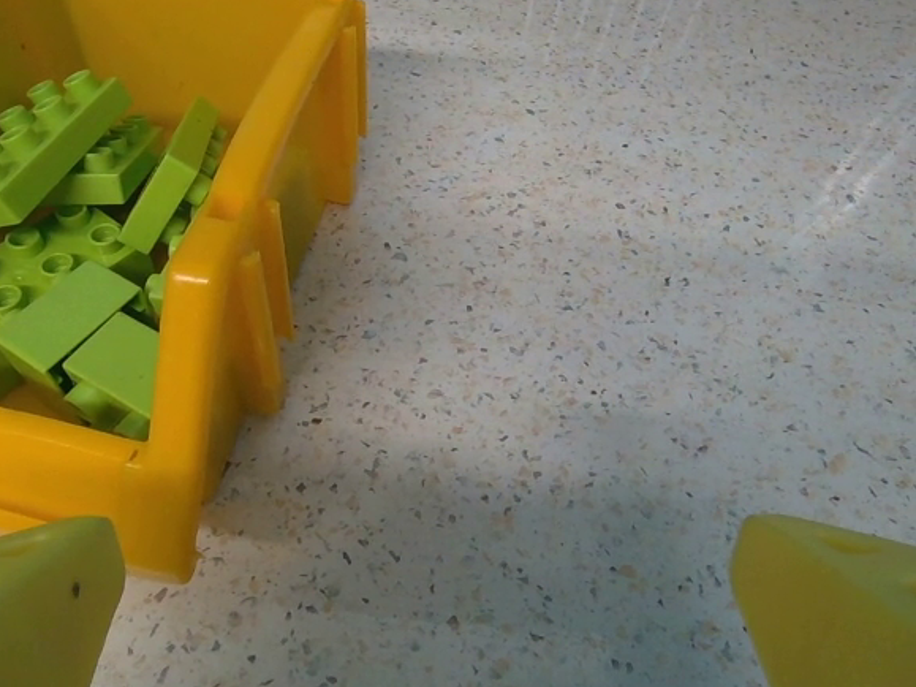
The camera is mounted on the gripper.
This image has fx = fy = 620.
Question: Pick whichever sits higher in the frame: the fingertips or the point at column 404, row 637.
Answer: In the frame, the fingertips appear higher than the point at column 404, row 637.

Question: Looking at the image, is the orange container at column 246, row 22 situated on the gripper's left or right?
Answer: That's left.

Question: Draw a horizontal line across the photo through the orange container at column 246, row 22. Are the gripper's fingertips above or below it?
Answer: In the photo, the gripper's fingertips are below the orange container at column 246, row 22.

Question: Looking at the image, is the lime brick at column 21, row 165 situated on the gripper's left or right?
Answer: That's left.

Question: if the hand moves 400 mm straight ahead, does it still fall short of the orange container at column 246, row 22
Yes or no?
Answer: No

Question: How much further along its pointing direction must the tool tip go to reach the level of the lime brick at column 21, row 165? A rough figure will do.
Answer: 4 in.

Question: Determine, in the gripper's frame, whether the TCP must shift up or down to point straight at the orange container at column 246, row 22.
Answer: It's up.

